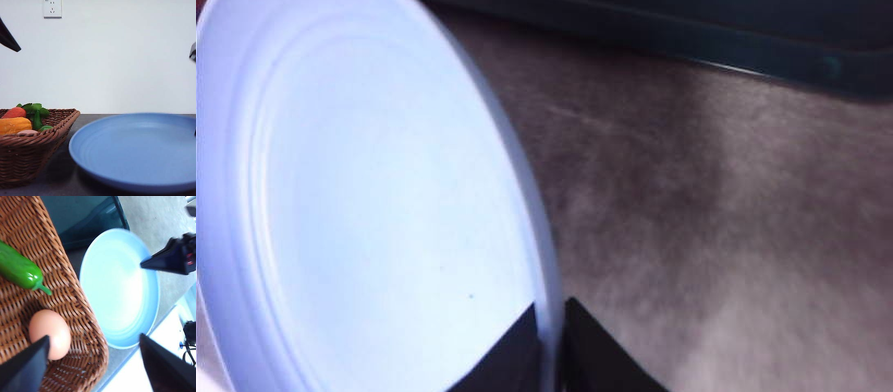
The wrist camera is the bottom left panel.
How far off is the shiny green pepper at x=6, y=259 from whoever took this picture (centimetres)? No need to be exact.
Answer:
roughly 20 cm
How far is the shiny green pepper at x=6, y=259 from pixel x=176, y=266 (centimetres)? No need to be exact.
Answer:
roughly 29 cm
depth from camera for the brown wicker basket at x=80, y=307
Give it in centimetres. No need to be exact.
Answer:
roughly 23 cm
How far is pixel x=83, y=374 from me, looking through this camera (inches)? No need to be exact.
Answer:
roughly 9 in
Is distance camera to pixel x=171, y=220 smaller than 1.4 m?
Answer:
yep
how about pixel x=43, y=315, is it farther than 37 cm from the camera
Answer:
nope
